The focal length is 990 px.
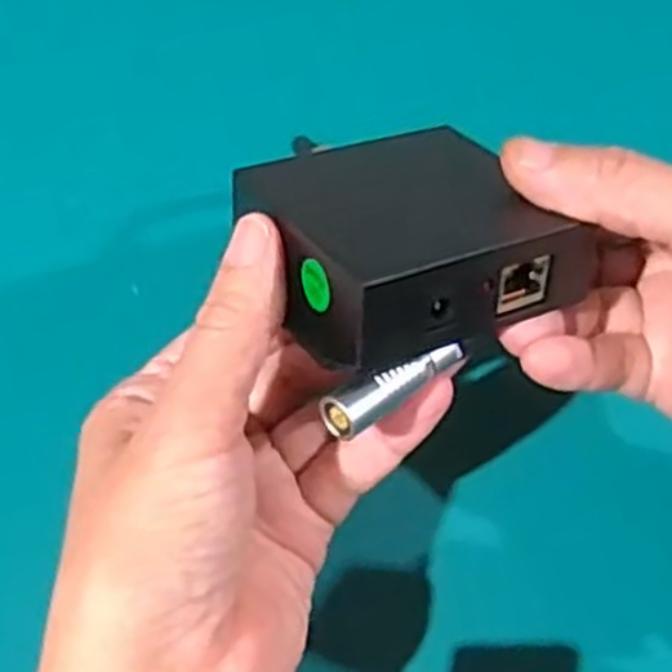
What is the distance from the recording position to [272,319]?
24.1 cm

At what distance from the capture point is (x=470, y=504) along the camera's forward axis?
12.11 inches

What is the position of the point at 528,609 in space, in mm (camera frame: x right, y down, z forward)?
(58, 83, 291)

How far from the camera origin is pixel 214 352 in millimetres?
232

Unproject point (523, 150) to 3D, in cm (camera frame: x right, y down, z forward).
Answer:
(4.8, -4.6, 25.0)

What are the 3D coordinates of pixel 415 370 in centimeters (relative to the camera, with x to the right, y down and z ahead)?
(2.0, 0.9, 24.2)

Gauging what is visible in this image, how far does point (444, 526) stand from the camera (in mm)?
305

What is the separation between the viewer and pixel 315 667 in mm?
283

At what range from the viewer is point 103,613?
209 millimetres

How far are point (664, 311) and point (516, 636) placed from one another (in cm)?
10.5

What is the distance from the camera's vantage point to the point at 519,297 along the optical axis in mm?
254

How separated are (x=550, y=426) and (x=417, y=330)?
4.00 inches

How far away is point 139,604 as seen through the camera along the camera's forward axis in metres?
0.21

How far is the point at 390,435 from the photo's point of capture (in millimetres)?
254
